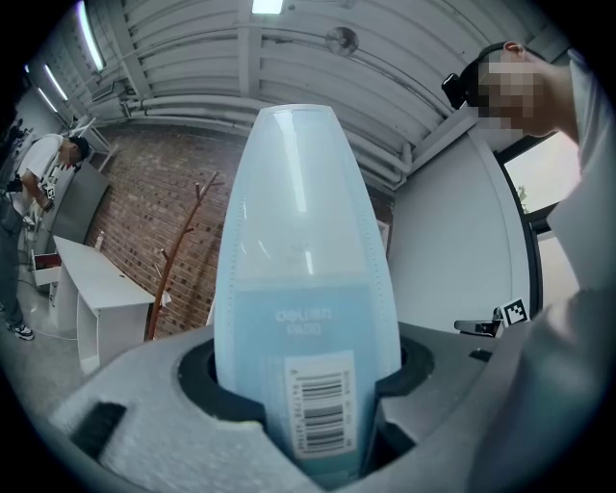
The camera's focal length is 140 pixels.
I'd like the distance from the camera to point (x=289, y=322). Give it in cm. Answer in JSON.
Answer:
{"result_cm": 6.1}
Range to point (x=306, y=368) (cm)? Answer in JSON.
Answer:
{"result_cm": 5.3}
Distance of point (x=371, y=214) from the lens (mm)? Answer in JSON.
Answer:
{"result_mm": 85}
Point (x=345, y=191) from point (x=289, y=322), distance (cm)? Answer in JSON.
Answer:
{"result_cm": 8.2}
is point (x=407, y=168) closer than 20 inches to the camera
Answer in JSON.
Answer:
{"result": false}
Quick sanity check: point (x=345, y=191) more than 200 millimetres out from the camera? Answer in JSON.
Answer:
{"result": false}
